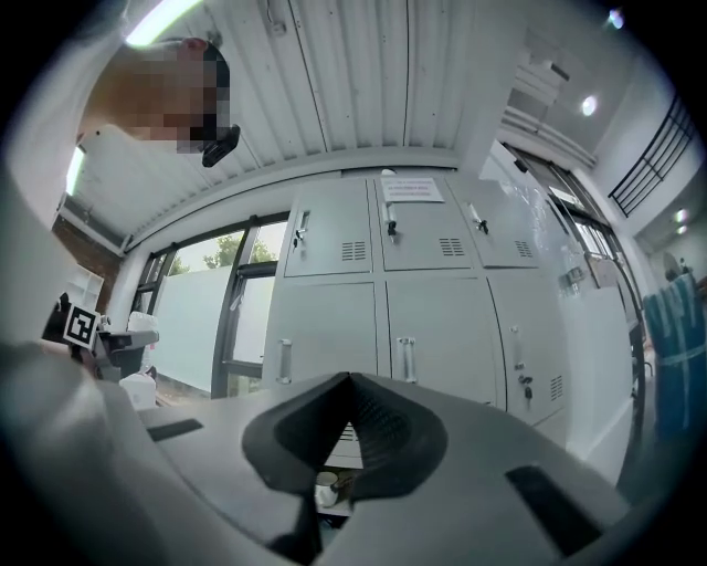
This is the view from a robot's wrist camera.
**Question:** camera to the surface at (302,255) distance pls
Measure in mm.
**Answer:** 482

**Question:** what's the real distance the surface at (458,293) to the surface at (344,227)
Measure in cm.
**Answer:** 38.0

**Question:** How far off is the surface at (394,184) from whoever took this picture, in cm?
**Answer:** 56.3

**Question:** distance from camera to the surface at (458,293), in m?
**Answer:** 0.383

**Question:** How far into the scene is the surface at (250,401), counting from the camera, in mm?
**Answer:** 61

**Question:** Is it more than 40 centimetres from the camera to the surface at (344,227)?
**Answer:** Yes.

